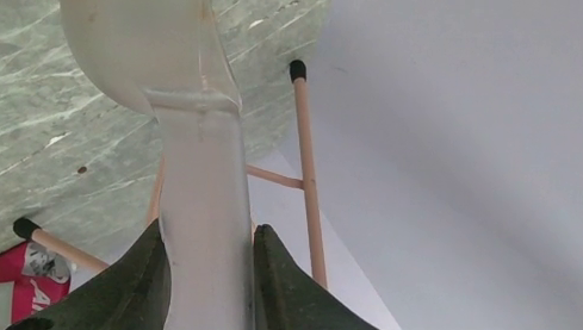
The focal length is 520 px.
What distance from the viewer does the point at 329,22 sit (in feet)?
1.777

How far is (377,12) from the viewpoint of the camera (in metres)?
0.457

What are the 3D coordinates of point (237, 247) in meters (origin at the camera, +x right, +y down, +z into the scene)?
(-0.013, 0.020, 0.123)

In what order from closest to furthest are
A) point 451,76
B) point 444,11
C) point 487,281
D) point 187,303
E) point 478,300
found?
1. point 187,303
2. point 444,11
3. point 451,76
4. point 487,281
5. point 478,300

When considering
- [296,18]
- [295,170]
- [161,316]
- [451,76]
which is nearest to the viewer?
[161,316]

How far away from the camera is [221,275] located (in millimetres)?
120

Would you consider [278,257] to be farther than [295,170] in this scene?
No

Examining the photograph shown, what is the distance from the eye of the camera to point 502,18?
0.343 metres

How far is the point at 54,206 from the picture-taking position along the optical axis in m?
0.543

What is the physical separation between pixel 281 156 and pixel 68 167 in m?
0.636

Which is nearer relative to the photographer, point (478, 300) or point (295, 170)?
point (478, 300)

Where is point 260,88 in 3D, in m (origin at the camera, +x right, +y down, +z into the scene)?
(-0.039, -0.093, 0.626)

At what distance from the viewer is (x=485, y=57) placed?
37.9cm

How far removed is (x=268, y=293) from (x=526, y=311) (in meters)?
0.556

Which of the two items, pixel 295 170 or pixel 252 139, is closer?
pixel 252 139

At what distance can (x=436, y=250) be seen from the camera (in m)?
0.673

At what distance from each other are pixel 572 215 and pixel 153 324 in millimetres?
401

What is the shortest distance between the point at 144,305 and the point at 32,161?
390 millimetres

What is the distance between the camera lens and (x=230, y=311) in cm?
11.9

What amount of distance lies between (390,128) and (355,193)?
0.799ft

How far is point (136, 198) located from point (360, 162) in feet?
1.054

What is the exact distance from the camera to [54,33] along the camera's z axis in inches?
11.26

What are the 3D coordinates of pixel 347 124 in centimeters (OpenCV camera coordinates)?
(7.0, -5.2, 67.4)
